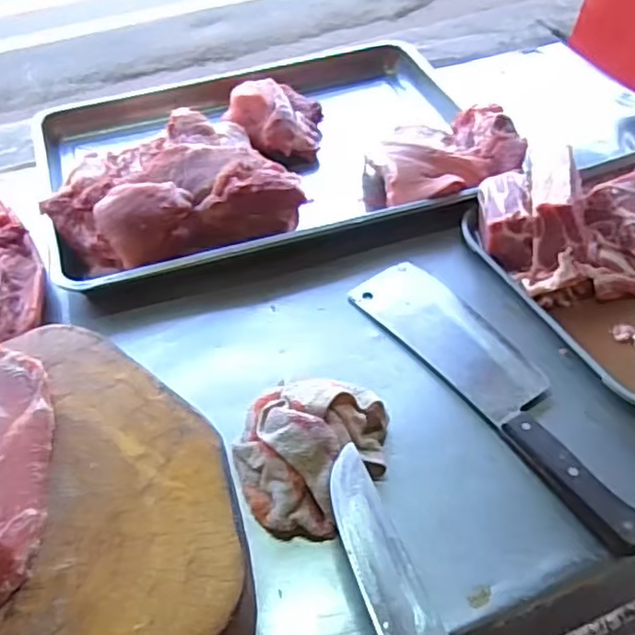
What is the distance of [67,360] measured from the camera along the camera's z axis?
512 mm

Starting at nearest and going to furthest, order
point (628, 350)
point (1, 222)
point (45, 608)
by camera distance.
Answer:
point (45, 608) → point (628, 350) → point (1, 222)

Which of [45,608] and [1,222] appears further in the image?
[1,222]

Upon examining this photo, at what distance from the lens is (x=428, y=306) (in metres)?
0.683

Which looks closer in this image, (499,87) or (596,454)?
(596,454)

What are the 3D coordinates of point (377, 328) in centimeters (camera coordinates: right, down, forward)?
(6.2, 1.2, 66.7)

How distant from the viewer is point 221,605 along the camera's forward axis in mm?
384

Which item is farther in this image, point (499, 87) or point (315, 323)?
point (499, 87)

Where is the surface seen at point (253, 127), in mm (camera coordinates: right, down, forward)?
(-88, -255, 837)

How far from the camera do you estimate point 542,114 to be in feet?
3.578

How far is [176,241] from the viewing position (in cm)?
69.3

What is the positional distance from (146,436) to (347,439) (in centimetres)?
17.3

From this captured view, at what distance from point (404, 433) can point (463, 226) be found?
29.4 cm

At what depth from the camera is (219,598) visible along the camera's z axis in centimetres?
38.6

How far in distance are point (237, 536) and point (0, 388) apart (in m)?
0.206

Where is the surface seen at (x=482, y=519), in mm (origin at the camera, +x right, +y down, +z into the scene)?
(138, 171, 534)

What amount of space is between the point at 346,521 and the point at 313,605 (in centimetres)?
7.2

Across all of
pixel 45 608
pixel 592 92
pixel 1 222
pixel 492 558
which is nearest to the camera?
pixel 45 608

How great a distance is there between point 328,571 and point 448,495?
125 millimetres

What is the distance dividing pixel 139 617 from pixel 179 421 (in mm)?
145

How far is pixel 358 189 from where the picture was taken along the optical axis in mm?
861

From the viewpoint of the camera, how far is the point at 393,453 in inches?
22.39

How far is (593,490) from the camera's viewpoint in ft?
1.719
